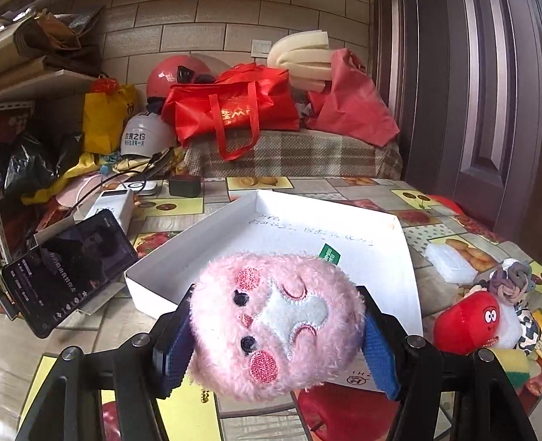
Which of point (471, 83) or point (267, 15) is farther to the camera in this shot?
point (267, 15)

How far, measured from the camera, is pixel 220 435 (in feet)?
0.39

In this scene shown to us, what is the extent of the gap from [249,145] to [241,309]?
663mm

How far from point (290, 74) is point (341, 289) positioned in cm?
88.0

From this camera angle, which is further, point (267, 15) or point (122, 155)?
point (267, 15)

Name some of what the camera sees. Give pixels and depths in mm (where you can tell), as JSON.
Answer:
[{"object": "white foam block", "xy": [448, 264], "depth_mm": 294}, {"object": "grey knotted rope toy", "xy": [511, 278]}, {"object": "red plush ball", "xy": [467, 322], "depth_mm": 149}, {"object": "yellow-green sponge", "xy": [511, 367]}, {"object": "fluffy pink plush toy", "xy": [276, 327], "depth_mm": 87}, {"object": "white shallow box", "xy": [364, 243], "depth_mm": 378}]

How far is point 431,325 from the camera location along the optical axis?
0.22 m

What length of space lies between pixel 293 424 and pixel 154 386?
4.75 inches

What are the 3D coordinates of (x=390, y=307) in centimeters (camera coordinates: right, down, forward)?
(12.6, 9.1, 24.1)

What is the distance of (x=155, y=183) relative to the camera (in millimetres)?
552

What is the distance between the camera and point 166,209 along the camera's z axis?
46.2cm

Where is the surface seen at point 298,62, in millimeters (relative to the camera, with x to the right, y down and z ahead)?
(89, -536, 763)

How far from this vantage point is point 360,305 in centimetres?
9.7

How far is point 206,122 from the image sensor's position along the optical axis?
685 mm

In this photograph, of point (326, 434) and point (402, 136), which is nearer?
point (326, 434)

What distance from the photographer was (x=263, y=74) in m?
0.73

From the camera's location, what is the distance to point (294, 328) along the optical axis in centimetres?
8.7

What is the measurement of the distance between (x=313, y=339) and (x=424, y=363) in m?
0.04
